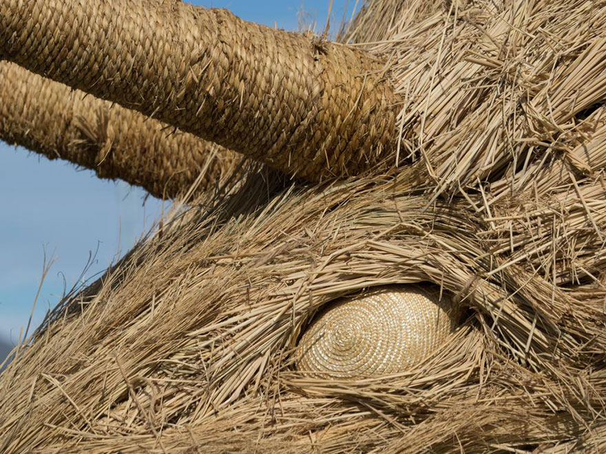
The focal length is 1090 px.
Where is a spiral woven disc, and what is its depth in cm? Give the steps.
Pixel: (376, 333)
Edges: (297, 358), (453, 308)
Apparent span = √((453 − 297)² + (358 − 308)²) = 164 px
Actual span ≈ 20.0 cm
Distance = focal length × actual span / apparent span = 1090 × 20.0 / 164 = 132.9 cm
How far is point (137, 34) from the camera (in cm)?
130.0
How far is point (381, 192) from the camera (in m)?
1.388
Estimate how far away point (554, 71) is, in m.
1.327
